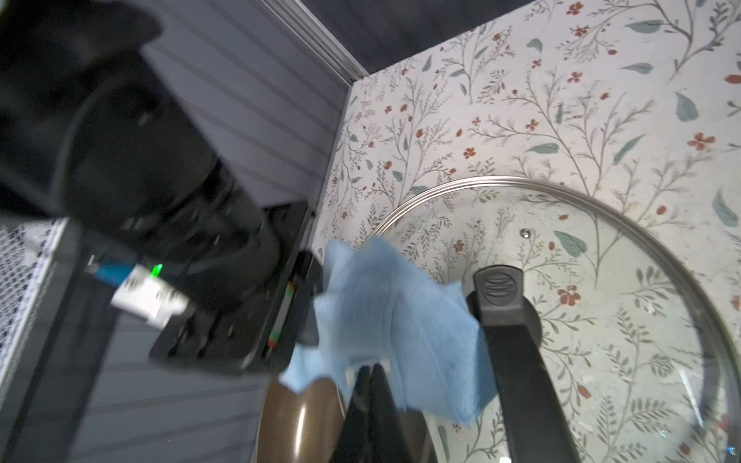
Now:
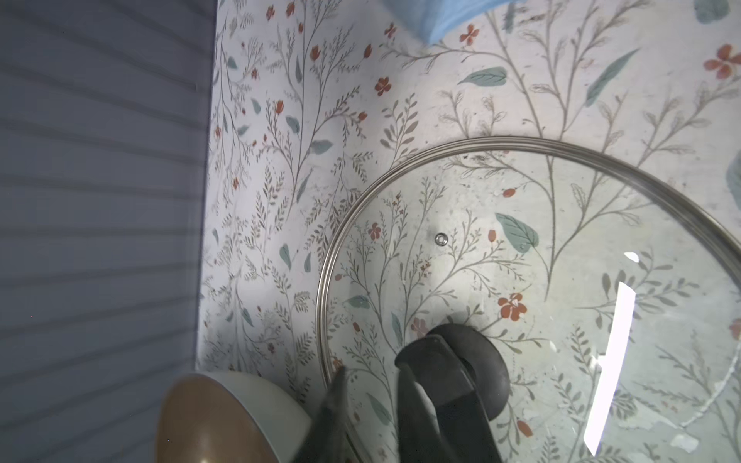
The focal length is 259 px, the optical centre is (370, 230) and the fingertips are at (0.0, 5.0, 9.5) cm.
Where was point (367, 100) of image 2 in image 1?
[457, 161]
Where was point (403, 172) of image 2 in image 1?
[483, 205]
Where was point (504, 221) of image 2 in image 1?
[560, 236]
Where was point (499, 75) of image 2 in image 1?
[553, 147]
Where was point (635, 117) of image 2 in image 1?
[647, 171]
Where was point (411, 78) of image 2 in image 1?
[490, 148]
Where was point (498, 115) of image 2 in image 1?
[553, 170]
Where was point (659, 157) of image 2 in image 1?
[667, 194]
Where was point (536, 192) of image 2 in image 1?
[583, 216]
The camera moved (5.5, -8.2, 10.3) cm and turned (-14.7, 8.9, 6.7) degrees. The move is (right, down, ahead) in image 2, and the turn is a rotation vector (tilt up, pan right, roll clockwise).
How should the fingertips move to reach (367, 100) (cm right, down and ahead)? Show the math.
Same point in image 1: (457, 161)
Lens distortion: small
With the camera's turn undone = (457, 161) rotated by (14.7, -8.9, -6.7) degrees = (408, 79)
Parallax in x = 408 − 367 = 41 px
Pixels from centre = 408 − 370 = 38 px
Depth = (focal length × move right − pixels from centre × move ahead) / parallax = (259 × 5.5 − 38 × 10.3) / 41 = (1424.5 − 391.4) / 41 = 1033.1 / 41 = 25.2 cm
Right of the camera ≈ -0.3 cm
Down from the camera ≈ -11.8 cm
From the fingertips = (right, down, depth) − fingertips = (-0.3, -11.8, 25.2) − (0.0, 5.0, 9.5) = (-0.3, -16.8, 15.7) cm
If I closed now, would that point be between the fingertips? no
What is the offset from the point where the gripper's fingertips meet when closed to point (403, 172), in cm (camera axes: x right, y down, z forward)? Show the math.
Same point in image 1: (483, 205)
Lens distortion: small
With the camera's turn undone = (483, 205) rotated by (14.7, -8.9, -6.7) degrees = (436, 127)
Parallax in y = 127 − 172 = -45 px
Pixels from centre = 127 − 230 = -103 px
Depth = (focal length × move down − pixels from centre × move ahead) / parallax = (259 × (-8.2) − (-103) × 10.3) / (-45) = (-2123.8 − (-1060.9)) / (-45) = -1062.9 / (-45) = 23.6 cm
Right of the camera ≈ 3.0 cm
Down from the camera ≈ -5.0 cm
From the fingertips = (right, down, depth) − fingertips = (3.0, -5.0, 23.6) − (0.0, 5.0, 9.5) = (3.0, -10.0, 14.1) cm
If I closed now, would that point be between the fingertips? no
